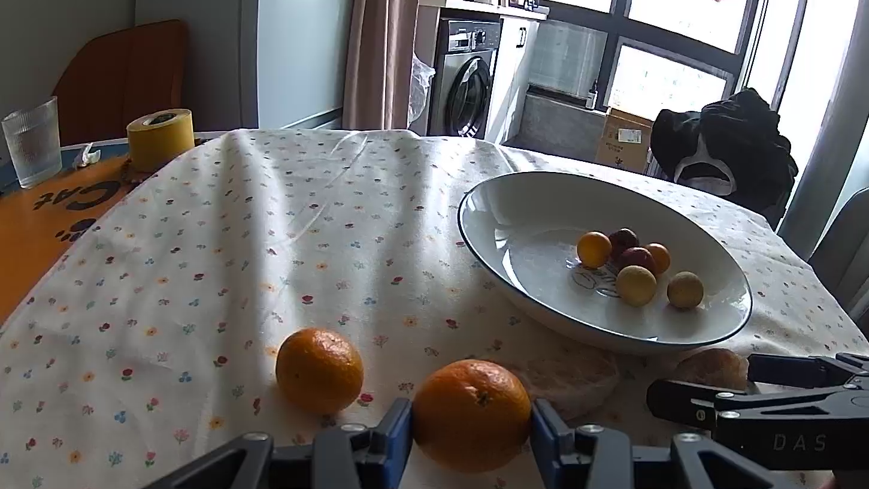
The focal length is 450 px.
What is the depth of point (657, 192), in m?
0.489
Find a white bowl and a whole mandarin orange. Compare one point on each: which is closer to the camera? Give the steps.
White bowl: at (520, 223), depth: about 32.6 cm
Whole mandarin orange: at (471, 410), depth: about 12.9 cm
Compare the depths: 12.9 < 32.6
Answer: whole mandarin orange
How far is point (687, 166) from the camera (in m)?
1.104
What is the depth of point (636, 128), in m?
2.202
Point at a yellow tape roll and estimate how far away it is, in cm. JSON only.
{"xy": [157, 136], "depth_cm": 35.6}
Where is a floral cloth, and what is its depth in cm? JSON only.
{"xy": [138, 358], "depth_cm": 18.8}
